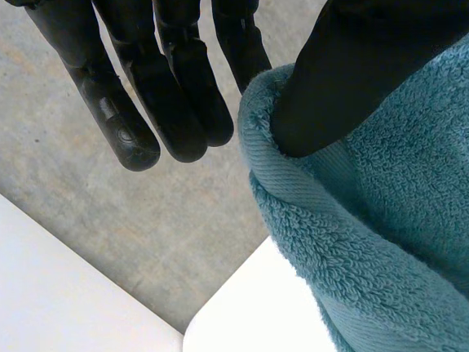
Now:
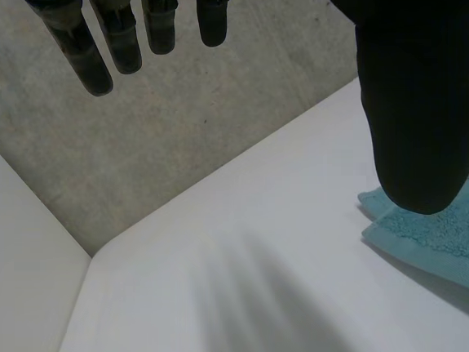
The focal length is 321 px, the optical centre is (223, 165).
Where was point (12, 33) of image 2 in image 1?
[69, 148]
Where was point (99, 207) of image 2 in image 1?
[178, 283]
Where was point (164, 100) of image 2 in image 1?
[214, 168]
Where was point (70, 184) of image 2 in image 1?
[147, 268]
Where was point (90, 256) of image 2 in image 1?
[182, 333]
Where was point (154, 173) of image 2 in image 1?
[222, 240]
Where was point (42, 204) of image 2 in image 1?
[127, 294]
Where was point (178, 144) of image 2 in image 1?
[238, 207]
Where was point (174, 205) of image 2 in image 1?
[249, 268]
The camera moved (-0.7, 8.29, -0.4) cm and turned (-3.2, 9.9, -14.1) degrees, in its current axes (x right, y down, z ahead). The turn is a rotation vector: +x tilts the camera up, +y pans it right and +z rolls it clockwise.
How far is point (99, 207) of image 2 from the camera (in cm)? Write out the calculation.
In image 1: (178, 283)
Lens distortion: small
With the camera's turn undone = (178, 283) rotated by (3.2, -9.9, 14.1) degrees = (95, 247)
Disparity in y = 247 − 207 = 40 px
Pixels from centre = 247 − 165 = 82 px
Depth = (focal length × move down − pixels from centre × move ahead) / disparity = (321 × 8.29 − 82 × (-0.4)) / 40 = (2661.09 − (-32.8)) / 40 = 2693.89 / 40 = 67.3 cm
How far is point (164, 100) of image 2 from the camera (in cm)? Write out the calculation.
In image 1: (214, 168)
Lens distortion: small
With the camera's turn undone = (214, 168) rotated by (3.2, -9.9, 14.1) degrees = (160, 141)
Disparity in y = 141 − 100 = 41 px
Pixels from centre = 141 − 165 = -24 px
Depth = (focal length × move down − pixels from centre × move ahead) / disparity = (321 × 8.29 − (-24) × (-0.4)) / 41 = (2661.09 − 9.6) / 41 = 2651.49 / 41 = 64.7 cm
